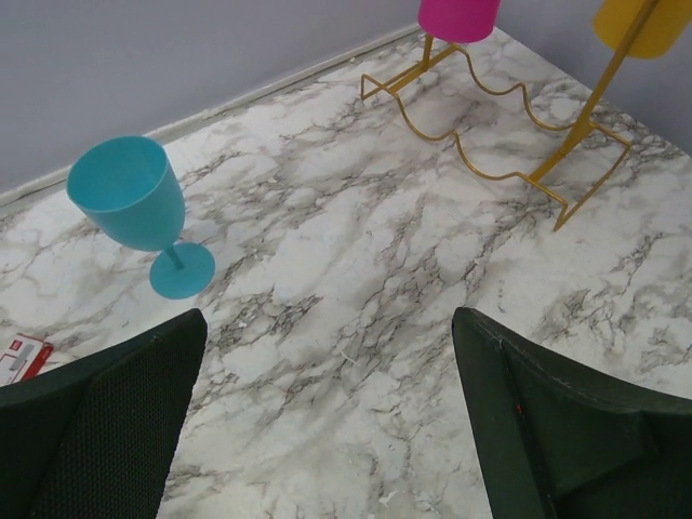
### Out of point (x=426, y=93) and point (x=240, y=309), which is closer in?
Point (x=240, y=309).

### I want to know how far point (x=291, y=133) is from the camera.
60.8 centimetres.

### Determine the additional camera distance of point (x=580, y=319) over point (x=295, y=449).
7.1 centimetres.

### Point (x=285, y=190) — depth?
55.3 centimetres.

